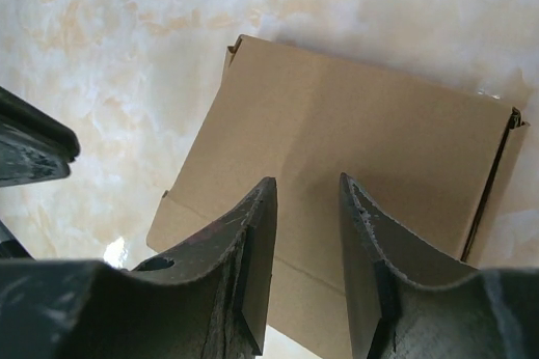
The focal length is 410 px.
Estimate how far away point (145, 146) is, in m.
0.28
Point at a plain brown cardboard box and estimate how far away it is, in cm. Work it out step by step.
Pixel: (299, 116)
Edges: (276, 327), (390, 70)
Span in the image = sqrt((390 - 276)^2 + (327 - 70)^2) = 281 px
True span ≈ 10.7 cm
Depth = focal length * true span / span in the image = 410 * 10.7 / 281 = 15.6 cm
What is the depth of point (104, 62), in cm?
29.6
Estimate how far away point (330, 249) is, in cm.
15.1
